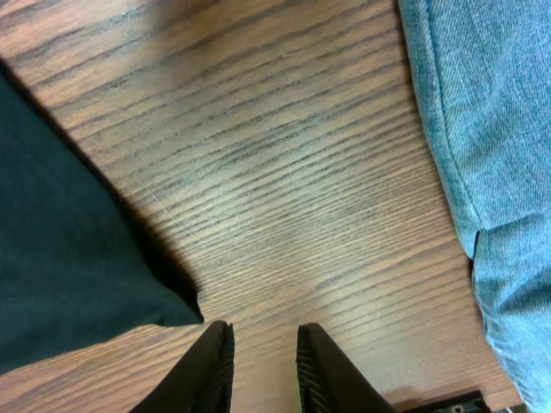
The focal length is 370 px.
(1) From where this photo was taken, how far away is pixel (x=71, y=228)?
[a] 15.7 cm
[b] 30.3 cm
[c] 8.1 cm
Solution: [a] 15.7 cm
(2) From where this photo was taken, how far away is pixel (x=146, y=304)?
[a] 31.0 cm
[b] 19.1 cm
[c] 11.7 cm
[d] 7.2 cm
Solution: [b] 19.1 cm
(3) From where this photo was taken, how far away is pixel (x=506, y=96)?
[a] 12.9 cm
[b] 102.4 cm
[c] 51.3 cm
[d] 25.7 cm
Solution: [a] 12.9 cm
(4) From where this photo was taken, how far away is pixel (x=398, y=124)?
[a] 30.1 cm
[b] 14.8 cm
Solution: [b] 14.8 cm
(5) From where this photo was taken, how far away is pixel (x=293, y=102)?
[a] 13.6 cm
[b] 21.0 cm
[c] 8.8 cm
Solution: [a] 13.6 cm
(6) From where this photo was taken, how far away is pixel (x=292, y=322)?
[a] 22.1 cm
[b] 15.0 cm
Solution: [a] 22.1 cm
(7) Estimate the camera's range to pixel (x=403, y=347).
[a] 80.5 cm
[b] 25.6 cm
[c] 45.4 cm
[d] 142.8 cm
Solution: [b] 25.6 cm
